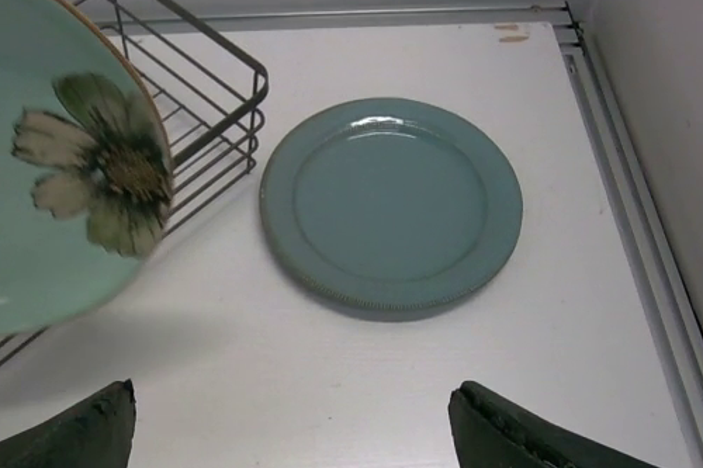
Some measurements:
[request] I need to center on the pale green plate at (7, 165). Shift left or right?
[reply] left
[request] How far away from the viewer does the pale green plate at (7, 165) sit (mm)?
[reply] 263
